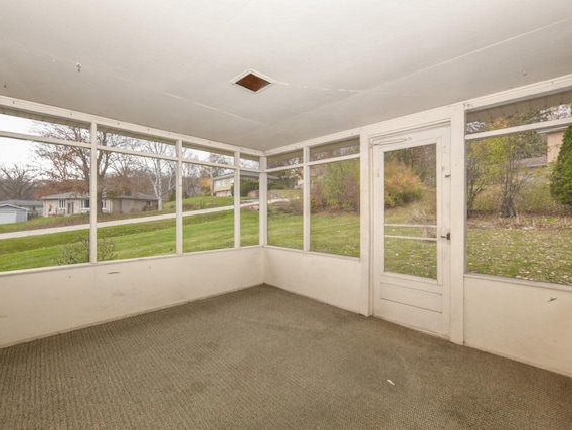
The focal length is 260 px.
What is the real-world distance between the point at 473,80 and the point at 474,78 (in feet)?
0.13

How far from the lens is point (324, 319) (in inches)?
135

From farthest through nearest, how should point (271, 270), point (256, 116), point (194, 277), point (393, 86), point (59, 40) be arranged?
1. point (271, 270)
2. point (194, 277)
3. point (256, 116)
4. point (393, 86)
5. point (59, 40)

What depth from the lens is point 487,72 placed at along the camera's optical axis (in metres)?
2.20

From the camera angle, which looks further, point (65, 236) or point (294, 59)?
point (65, 236)

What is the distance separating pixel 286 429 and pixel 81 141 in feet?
12.6

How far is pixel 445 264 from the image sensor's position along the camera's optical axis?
117 inches

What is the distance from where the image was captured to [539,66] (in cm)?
213

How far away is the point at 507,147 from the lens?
2.66 meters

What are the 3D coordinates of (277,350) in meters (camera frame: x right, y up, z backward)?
(-0.09, -1.40, -2.64)

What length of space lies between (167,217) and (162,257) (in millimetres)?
1035

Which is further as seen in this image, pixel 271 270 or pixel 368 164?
pixel 271 270

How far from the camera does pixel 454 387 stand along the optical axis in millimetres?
2095

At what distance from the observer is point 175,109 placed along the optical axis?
302 cm

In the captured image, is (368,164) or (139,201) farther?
(139,201)

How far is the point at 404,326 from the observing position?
3245mm

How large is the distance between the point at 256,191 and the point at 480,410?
4.37m

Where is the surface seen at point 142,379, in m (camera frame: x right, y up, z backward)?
(-1.23, -1.40, -2.17)

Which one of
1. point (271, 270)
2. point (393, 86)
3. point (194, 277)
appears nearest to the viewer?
point (393, 86)

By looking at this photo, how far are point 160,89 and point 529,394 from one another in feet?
13.5

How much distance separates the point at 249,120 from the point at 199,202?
2.37m

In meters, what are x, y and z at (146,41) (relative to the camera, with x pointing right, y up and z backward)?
(-0.98, 1.21, -1.79)

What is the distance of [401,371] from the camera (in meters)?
2.31
